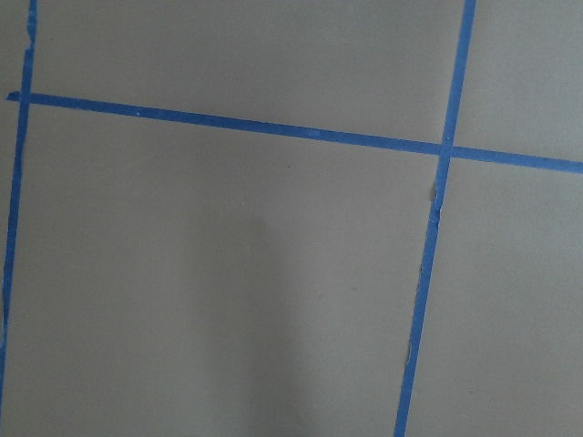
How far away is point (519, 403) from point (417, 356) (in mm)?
107

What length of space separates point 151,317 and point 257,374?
118 mm

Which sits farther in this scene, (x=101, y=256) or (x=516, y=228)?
(x=101, y=256)

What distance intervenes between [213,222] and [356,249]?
139mm

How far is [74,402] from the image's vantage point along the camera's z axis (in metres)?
0.425

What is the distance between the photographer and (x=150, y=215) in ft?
1.336

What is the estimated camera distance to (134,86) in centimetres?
39.9

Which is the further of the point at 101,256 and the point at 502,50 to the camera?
the point at 101,256

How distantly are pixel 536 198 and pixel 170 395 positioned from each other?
0.397m

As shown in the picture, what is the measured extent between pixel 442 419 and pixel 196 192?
0.322 m

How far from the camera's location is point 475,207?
15.30 inches

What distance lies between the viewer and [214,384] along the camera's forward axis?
0.415 m

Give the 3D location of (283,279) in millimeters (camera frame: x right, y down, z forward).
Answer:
(-9, 60, 404)

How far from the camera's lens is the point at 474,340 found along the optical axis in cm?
39.8

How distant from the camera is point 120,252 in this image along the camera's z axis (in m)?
0.411

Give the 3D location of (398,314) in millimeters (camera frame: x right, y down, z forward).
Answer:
(101, 93, 400)

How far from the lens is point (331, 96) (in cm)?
38.9

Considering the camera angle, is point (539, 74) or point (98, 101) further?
point (98, 101)

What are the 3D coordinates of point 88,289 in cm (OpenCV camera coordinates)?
(-20.1, 7.2, 41.6)

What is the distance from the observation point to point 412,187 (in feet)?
1.282

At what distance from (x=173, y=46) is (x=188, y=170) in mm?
116
